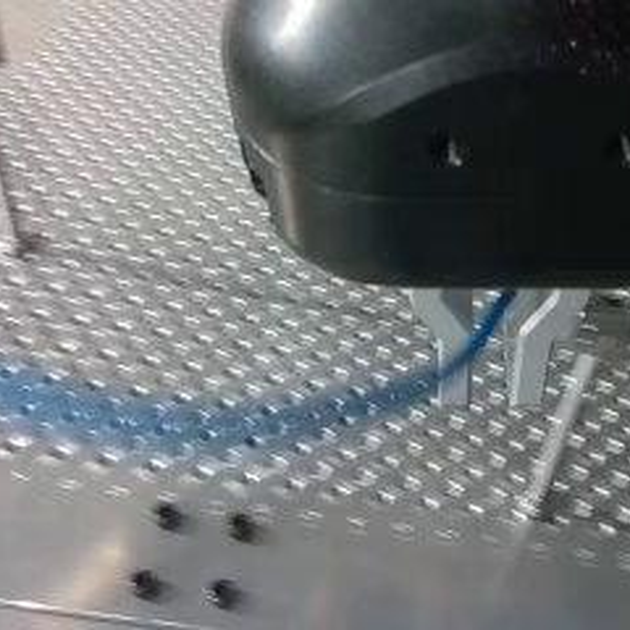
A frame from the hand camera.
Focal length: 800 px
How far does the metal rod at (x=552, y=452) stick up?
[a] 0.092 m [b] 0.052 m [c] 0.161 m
a
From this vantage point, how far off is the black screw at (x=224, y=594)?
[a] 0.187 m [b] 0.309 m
b
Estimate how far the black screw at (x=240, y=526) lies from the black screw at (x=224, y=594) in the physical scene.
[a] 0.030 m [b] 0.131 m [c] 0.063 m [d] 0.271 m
a
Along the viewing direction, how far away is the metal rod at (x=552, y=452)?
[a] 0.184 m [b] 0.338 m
b
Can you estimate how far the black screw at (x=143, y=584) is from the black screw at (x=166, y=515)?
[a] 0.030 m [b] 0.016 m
a
